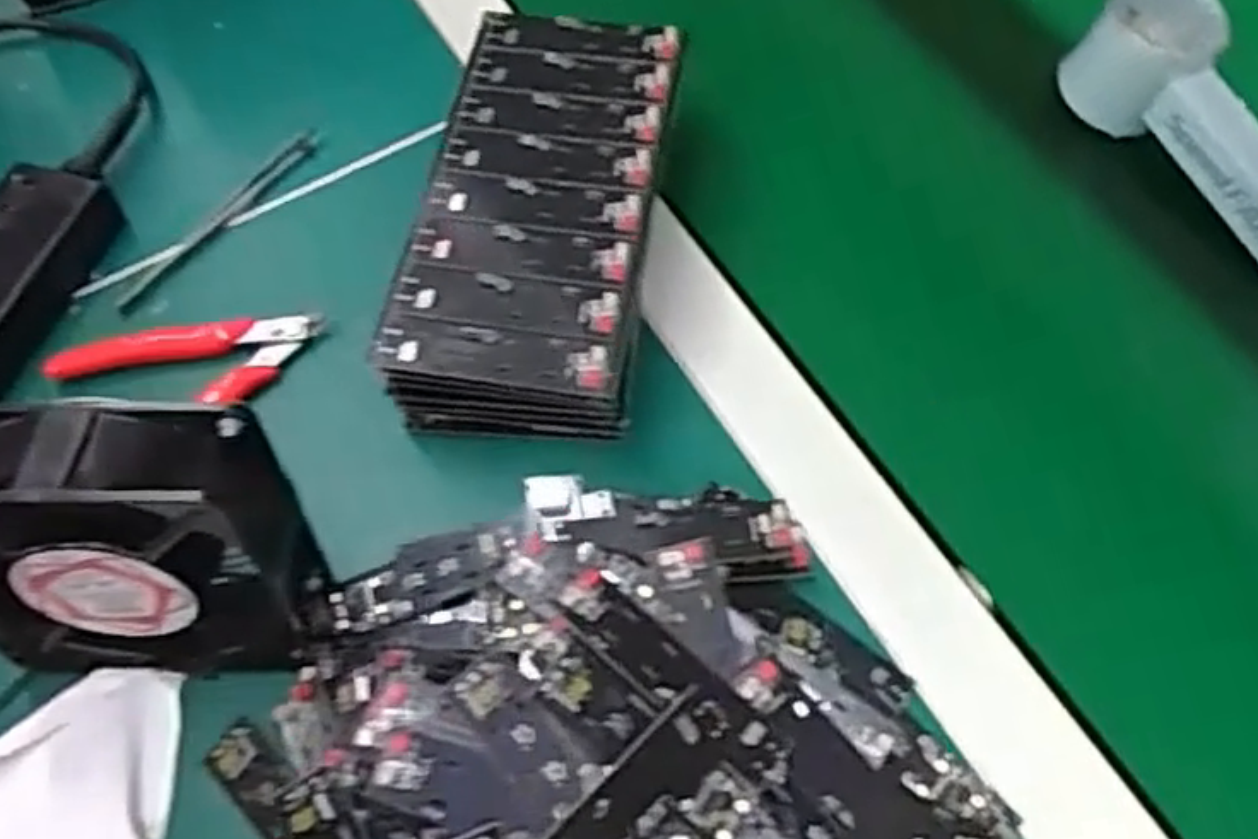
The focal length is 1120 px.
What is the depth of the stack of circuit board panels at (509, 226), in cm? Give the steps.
Edges: (560, 19), (492, 436)
True size: about 19.0 cm
Size in pixels = sqrt((560 - 492)^2 + (436 - 19)^2) = 423 px
Depth = focal length * true size / size in pixels = 1120 * 19.0 / 423 = 50.3 cm
